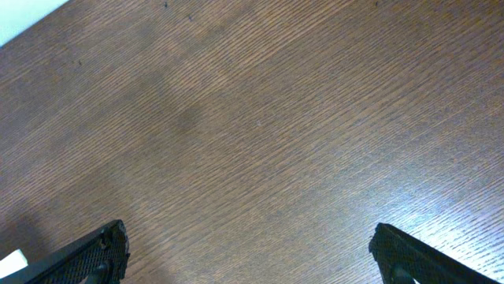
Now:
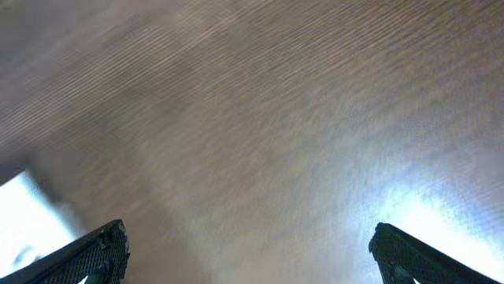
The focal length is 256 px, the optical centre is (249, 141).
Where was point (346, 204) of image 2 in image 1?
[351, 261]
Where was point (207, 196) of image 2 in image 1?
[206, 256]
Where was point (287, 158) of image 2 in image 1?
[286, 215]
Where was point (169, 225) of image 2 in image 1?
out of view
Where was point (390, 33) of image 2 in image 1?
[381, 85]
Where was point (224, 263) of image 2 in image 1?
out of view
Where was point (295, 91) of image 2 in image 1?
[290, 147]
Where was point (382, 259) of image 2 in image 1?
on the gripper
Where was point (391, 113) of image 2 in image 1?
[390, 164]
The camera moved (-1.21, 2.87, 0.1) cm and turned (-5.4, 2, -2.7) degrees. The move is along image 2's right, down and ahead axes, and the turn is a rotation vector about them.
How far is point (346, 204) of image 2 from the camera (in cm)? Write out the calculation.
Same point in image 1: (351, 261)
Lens distortion: small
Without the rotation = (351, 261) rotated by (5.4, -2, 2.7) degrees = (332, 236)
Shift in y = 236 − 204 = 32 px
Pixels from centre = 236 − 141 = 95 px
Depth = (focal length × move down − pixels from centre × move ahead) ÷ shift = (256 × 2.87 − 95 × 0.1) ÷ 32 = (734.72 − 9.5) ÷ 32 = 725.22 ÷ 32 = 22.7 cm
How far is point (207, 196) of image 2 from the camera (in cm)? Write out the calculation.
Same point in image 1: (206, 256)
Lens distortion: small
Without the rotation = (206, 256) rotated by (5.4, -2, 2.7) degrees = (194, 227)
Shift in y = 227 − 196 = 31 px
Pixels from centre = 227 − 141 = 86 px
Depth = (focal length × move down − pixels from centre × move ahead) ÷ shift = (256 × 2.87 − 86 × 0.1) ÷ 31 = (734.72 − 8.6) ÷ 31 = 726.12 ÷ 31 = 23.4 cm
